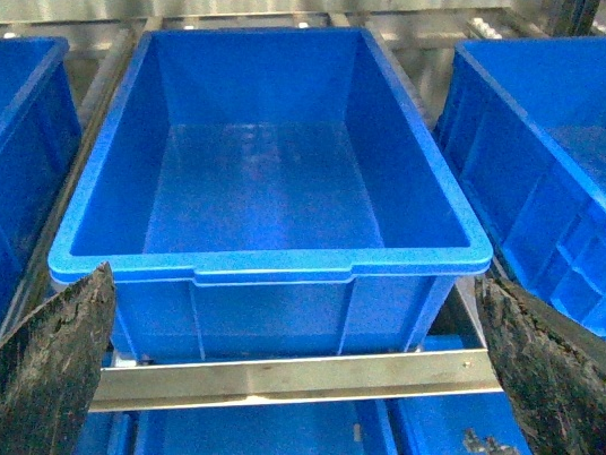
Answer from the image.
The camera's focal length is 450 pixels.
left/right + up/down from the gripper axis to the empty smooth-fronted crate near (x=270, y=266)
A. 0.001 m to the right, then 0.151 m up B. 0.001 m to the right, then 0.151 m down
B
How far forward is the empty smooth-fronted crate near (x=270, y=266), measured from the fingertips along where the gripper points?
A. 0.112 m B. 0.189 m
B
